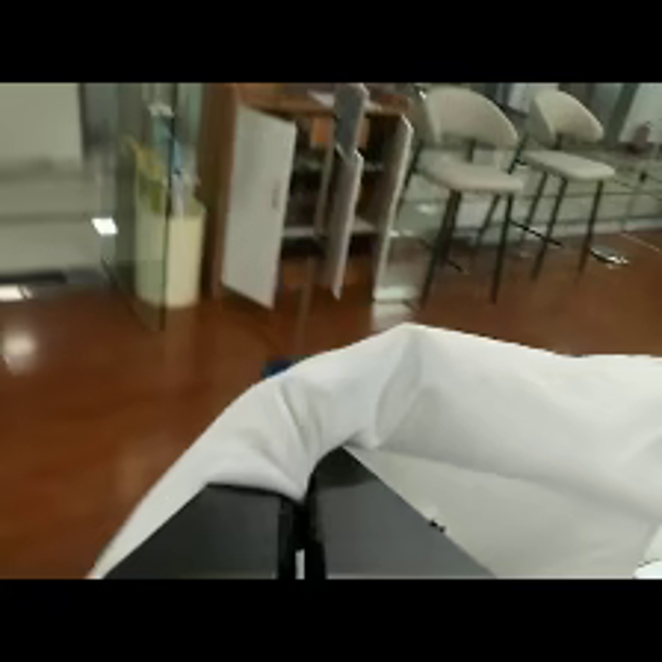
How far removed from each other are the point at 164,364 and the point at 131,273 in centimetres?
73.7

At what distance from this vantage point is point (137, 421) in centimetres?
268.7

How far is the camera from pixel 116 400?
2.772m

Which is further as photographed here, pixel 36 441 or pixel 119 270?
pixel 119 270

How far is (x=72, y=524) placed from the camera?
86.78 inches

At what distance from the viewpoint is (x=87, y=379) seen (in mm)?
2862

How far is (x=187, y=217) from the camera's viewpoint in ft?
10.882

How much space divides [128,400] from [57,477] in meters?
0.486

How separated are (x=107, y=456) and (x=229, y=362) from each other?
792 millimetres

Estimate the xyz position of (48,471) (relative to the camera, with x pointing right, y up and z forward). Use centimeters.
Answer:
(-87.5, -43.5, 239.3)

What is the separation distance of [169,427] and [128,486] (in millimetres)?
351

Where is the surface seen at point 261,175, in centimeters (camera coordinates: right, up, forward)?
(-21.5, 76.4, 325.3)

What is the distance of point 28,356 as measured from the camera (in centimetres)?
293.2

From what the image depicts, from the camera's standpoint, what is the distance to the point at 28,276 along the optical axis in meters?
3.408

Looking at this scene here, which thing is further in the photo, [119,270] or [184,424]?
[119,270]

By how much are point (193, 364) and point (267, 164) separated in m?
0.967

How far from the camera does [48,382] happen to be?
9.191 feet

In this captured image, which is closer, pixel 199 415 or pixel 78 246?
pixel 199 415

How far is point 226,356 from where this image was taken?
3172 mm

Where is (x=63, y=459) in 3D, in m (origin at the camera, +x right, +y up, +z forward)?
(-0.845, -0.405, 2.450)

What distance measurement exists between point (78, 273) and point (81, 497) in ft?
5.104
